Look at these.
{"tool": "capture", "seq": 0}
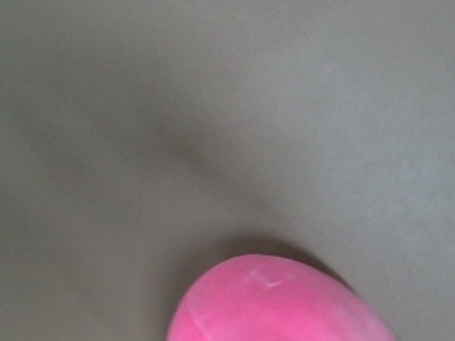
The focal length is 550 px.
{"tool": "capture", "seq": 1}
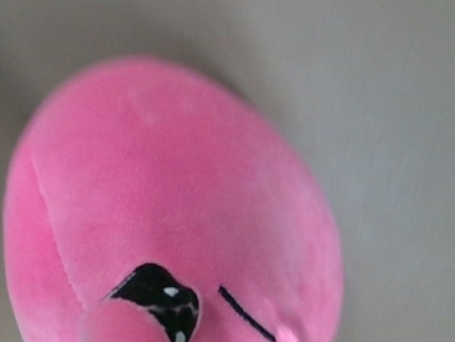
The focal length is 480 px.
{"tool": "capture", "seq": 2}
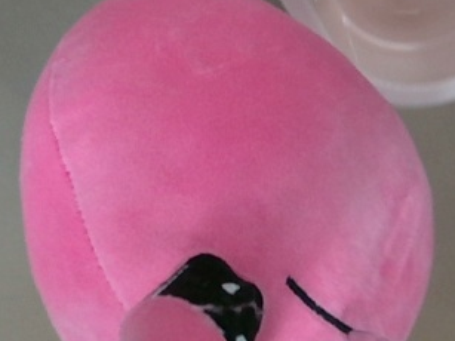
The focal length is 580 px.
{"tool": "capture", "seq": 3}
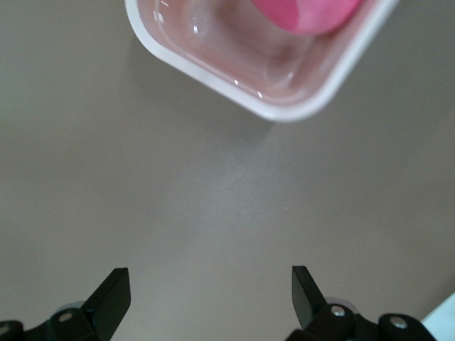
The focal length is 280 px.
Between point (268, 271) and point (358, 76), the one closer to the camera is point (358, 76).
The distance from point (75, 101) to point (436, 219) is 634 millimetres.
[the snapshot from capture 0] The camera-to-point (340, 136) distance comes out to 388 millimetres.
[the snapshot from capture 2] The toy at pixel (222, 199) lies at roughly 197 millimetres from the camera.
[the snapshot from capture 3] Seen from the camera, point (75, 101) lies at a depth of 454 millimetres.
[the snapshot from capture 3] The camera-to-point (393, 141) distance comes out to 422 millimetres.
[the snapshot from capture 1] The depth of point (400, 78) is 295 millimetres.
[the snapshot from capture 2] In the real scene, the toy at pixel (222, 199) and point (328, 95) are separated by 60 millimetres, point to point.
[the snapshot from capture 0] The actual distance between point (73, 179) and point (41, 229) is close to 47 millimetres.
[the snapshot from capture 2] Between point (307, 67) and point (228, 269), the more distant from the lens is point (307, 67).
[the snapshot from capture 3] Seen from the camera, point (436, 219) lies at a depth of 455 millimetres.
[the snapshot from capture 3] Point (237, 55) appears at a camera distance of 397 millimetres.
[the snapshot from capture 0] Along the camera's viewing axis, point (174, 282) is 413 millimetres out.
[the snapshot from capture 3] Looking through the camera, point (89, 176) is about 496 millimetres away.
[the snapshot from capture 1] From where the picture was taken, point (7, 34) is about 307 millimetres away.
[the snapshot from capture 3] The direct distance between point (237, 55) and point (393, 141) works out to 272 millimetres.
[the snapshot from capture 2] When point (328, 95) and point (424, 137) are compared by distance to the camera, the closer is point (328, 95).
